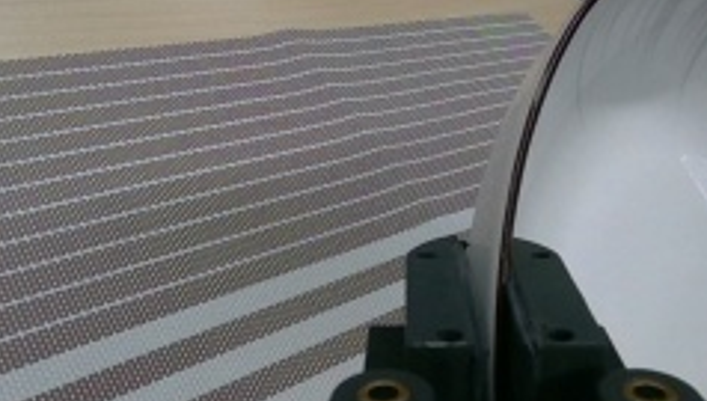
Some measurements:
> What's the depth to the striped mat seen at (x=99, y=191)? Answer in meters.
0.278m
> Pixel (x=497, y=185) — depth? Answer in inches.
3.9in
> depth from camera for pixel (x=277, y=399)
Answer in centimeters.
23.3cm
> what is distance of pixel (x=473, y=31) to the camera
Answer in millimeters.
463mm
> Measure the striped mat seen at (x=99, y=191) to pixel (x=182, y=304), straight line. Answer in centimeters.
6.4cm
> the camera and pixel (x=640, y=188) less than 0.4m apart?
Yep
